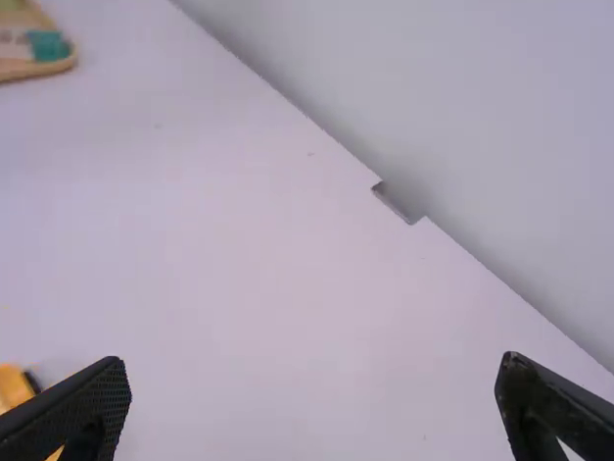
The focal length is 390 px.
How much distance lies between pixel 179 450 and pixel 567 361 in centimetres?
36.7

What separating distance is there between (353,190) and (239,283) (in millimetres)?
184

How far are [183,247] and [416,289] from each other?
225mm

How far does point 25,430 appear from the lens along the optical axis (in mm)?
63

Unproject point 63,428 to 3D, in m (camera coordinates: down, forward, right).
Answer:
(0.037, 0.071, -0.046)

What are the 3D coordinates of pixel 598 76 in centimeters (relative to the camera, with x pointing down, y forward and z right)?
(-12.4, 30.7, 23.5)

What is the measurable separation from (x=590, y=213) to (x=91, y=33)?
60.5cm

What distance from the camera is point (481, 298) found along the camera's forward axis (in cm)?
39.6

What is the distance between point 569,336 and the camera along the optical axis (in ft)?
1.37

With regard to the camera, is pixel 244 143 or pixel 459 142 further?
pixel 244 143

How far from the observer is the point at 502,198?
0.40 metres

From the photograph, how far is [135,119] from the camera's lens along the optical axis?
0.42 m

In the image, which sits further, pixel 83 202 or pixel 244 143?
pixel 244 143

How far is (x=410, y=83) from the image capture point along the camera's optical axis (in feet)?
1.38

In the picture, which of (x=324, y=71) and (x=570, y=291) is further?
(x=324, y=71)

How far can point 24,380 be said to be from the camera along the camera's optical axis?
0.22 metres

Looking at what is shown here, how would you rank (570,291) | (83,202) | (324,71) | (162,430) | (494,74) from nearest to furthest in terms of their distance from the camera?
(162,430)
(83,202)
(494,74)
(570,291)
(324,71)

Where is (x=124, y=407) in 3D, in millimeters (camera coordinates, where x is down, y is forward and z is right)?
(44, 94, -45)

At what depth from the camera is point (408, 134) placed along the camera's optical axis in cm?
44.8

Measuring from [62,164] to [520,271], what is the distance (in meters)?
0.48

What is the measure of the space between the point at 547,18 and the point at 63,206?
434mm

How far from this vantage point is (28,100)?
15.35 inches

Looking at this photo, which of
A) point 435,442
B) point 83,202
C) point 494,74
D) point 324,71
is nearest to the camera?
point 435,442
